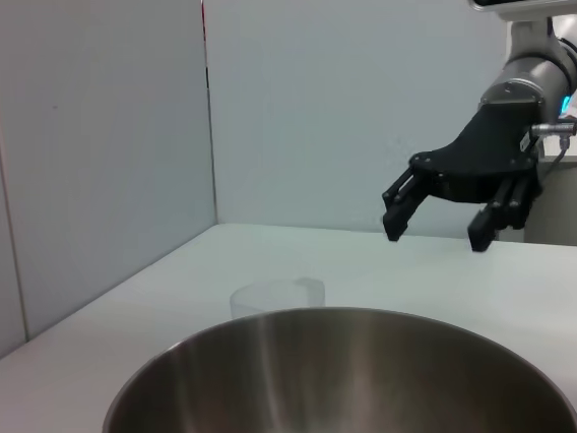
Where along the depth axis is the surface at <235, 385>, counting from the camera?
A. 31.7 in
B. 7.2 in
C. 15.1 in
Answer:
C. 15.1 in
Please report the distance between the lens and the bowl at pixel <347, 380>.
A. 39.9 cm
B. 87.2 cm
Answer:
A. 39.9 cm
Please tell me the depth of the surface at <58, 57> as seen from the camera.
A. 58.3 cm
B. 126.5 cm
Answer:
A. 58.3 cm
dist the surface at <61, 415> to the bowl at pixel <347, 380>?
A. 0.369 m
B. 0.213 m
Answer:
B. 0.213 m
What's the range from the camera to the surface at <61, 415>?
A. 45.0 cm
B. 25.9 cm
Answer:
A. 45.0 cm
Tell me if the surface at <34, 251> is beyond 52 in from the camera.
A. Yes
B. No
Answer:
B. No
